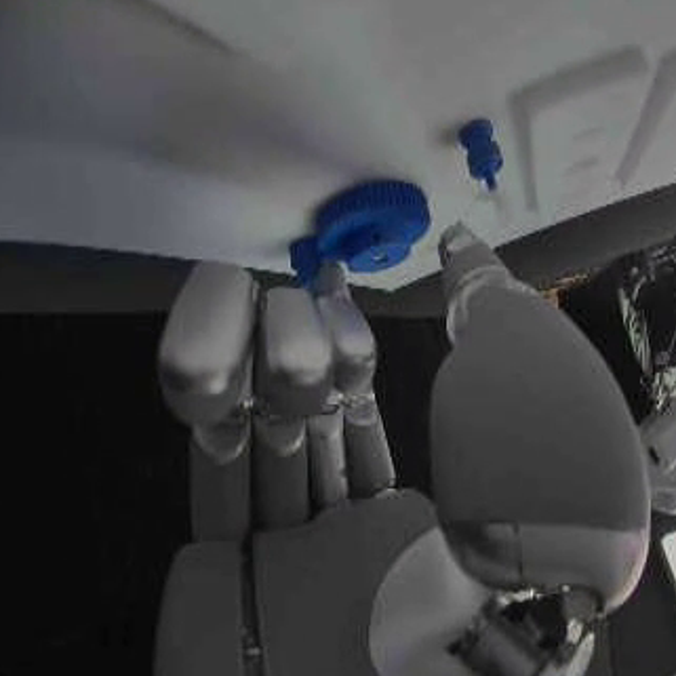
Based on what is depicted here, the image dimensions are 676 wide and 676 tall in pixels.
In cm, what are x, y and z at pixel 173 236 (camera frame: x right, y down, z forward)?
(-8.0, -3.7, 12.4)

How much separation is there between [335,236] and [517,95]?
91 millimetres

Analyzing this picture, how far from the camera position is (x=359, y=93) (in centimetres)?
7.2

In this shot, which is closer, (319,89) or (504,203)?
(319,89)

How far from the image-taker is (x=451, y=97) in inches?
2.94

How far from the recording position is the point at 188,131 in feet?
0.237

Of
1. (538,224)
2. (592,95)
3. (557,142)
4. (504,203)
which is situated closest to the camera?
(592,95)

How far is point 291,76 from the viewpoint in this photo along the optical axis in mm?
64

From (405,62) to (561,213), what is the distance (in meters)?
0.187

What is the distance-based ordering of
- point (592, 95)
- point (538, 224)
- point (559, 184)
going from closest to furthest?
1. point (592, 95)
2. point (559, 184)
3. point (538, 224)

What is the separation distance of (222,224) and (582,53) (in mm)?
152

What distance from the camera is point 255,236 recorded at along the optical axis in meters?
0.143

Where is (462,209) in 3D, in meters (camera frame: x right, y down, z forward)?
(0.073, -0.063, 0.152)

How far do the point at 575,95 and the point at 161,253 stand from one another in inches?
7.46

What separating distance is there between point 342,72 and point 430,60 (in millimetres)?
25

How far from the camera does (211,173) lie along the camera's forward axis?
0.092 metres

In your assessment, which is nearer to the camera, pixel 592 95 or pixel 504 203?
pixel 592 95

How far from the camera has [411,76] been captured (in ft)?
0.220

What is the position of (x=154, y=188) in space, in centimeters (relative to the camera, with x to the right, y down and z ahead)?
(-7.0, -4.3, 9.0)

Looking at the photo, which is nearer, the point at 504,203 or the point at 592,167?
the point at 592,167

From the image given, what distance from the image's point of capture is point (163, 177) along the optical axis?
87mm

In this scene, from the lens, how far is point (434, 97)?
0.245 feet
